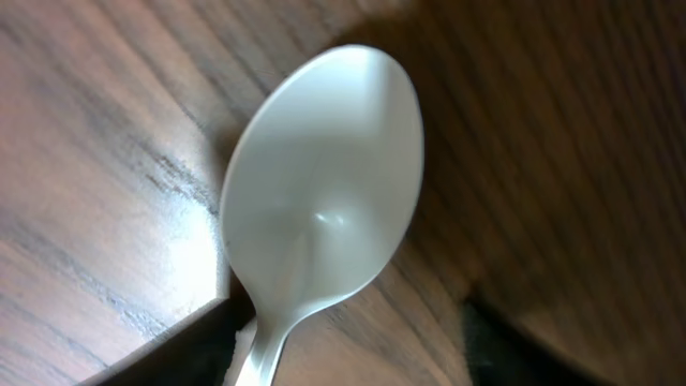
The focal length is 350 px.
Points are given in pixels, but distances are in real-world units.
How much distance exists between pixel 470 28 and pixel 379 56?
0.019 m

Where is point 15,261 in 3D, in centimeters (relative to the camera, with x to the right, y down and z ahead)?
(-8.4, 1.7, 8.7)

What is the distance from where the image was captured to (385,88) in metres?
0.066

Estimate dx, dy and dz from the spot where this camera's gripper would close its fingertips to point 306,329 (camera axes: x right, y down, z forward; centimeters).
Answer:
(-1.0, 0.4, 0.2)

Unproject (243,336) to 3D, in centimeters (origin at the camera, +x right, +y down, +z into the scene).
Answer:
(-2.8, 3.9, 9.4)

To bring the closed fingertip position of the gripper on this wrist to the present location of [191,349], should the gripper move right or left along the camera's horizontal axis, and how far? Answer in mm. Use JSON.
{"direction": "left", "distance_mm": 28}

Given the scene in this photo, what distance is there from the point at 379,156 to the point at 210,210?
0.042 metres

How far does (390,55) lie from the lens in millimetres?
68

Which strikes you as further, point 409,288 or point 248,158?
point 409,288

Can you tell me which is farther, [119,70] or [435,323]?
[435,323]

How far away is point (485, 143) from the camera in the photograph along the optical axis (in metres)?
0.076

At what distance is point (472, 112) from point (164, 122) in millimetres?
65

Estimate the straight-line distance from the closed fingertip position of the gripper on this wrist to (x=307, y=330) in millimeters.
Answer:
11

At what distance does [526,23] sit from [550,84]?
13 mm

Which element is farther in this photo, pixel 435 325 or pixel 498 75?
pixel 435 325

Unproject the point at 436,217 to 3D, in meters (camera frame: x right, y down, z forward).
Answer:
(0.022, 0.006, 0.083)

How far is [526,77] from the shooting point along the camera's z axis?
7.0 centimetres

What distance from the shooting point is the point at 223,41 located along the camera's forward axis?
2.64 inches

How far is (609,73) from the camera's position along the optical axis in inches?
2.75

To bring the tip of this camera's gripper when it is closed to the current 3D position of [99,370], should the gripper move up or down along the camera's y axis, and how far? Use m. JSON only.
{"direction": "down", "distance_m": 0.020}

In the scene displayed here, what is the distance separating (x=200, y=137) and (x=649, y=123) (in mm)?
96

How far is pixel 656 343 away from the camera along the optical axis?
100mm

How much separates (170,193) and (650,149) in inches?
4.26

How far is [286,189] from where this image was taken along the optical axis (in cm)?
7.5

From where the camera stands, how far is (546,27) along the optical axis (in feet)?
0.218
